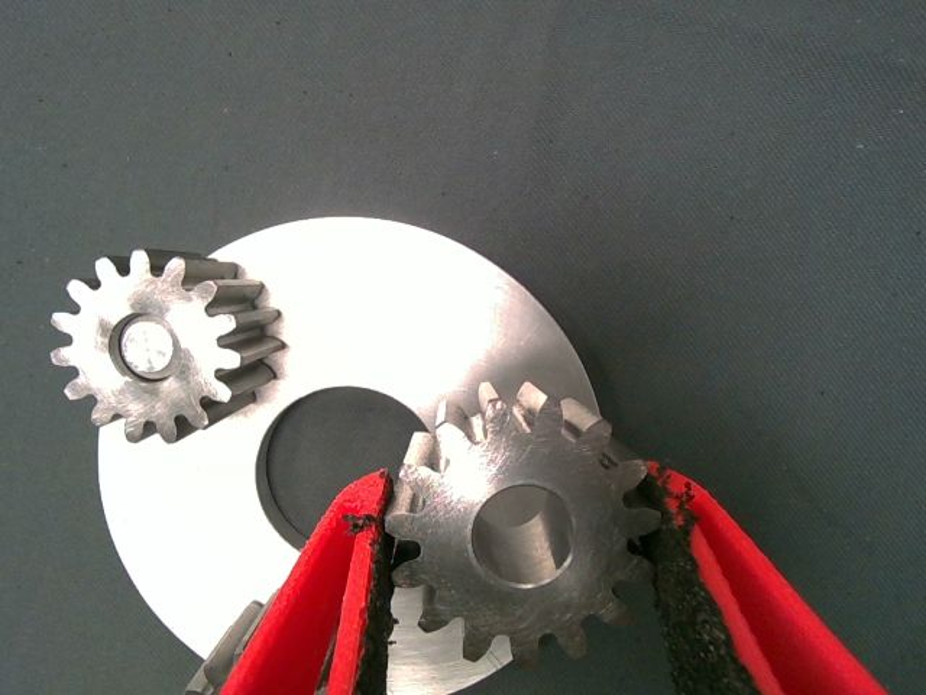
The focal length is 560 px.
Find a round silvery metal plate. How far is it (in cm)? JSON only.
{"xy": [394, 310], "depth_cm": 14.4}
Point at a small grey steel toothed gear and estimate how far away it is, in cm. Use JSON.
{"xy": [523, 462], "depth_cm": 8.0}
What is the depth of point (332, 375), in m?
0.15
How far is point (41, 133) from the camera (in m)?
0.15
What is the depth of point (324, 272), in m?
0.14
